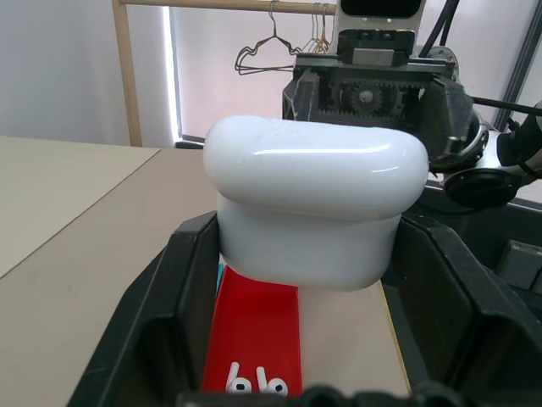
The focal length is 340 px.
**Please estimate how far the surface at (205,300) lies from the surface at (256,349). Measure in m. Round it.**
0.20 m

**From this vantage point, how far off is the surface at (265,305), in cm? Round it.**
30 cm

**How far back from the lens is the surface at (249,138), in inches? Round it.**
3 in

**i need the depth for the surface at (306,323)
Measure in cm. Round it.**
28 cm

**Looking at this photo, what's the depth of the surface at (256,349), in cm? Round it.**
26 cm

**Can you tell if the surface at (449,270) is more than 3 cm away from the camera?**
yep

